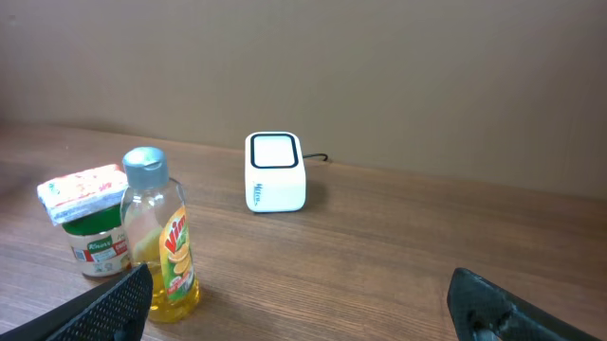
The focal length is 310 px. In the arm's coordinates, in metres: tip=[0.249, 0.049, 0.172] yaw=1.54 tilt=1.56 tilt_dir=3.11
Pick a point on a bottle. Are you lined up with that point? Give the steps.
Bottle: at (153, 206)
Going straight down, the gripper lands: below the image
Gap right in the image ≈ -0.115 m
Gap up in the image ≈ 0.136 m
Image right, in the arm's axes = (cos(yaw), sin(yaw)) = (cos(1.54), sin(1.54)) = (0.031, 1.000)
Image up, in the arm's axes = (-sin(yaw), cos(yaw)) = (-1.000, 0.031)
Move = gap right * image right + gap up * image up = -0.115 * (0.031, 1.000) + 0.136 * (-1.000, 0.031) = (-0.140, -0.111) m
New position = tip + move = (0.249, 0.049) + (-0.140, -0.111) = (0.109, -0.062) m
Distance to move = sqrt((-0.140)^2 + (-0.111)^2) = 0.179 m
Lined up (within 0.02 m)? 0.179 >= 0.02, so no
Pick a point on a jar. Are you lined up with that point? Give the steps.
Jar: at (96, 232)
Going straight down, the gripper lands: below the image
Gap right in the image ≈ -0.201 m
Gap up in the image ≈ 0.176 m
Image right, in the arm's axes = (cos(yaw), sin(yaw)) = (cos(1.54), sin(1.54)) = (0.031, 1.000)
Image up, in the arm's axes = (-sin(yaw), cos(yaw)) = (-1.000, 0.031)
Move = gap right * image right + gap up * image up = -0.201 * (0.031, 1.000) + 0.176 * (-1.000, 0.031) = (-0.182, -0.196) m
New position = tip + move = (0.249, 0.049) + (-0.182, -0.196) = (0.067, -0.147) m
Distance to move = sqrt((-0.182)^2 + (-0.196)^2) = 0.267 m
Lined up (within 0.02 m)? 0.267 >= 0.02, so no
